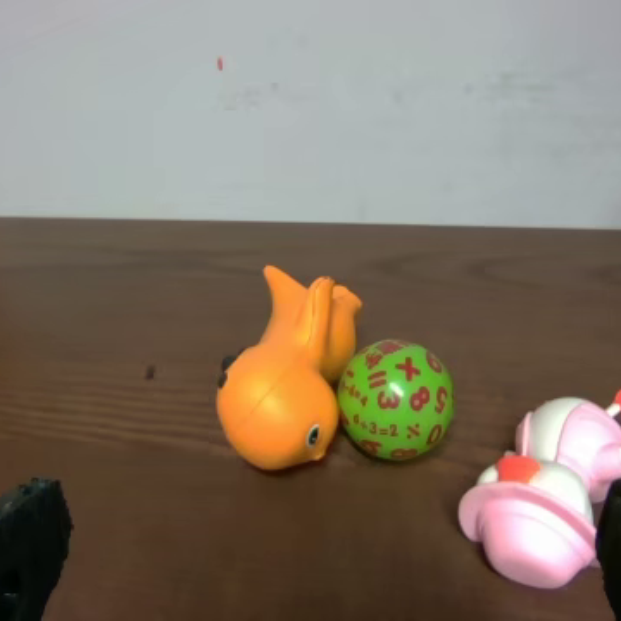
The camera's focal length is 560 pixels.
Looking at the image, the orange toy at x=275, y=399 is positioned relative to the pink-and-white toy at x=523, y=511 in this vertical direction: up.
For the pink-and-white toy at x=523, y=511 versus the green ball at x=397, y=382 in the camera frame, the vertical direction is down.
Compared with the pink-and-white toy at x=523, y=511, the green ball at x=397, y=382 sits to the left in the photo.
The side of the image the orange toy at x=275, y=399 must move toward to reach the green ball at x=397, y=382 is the right.
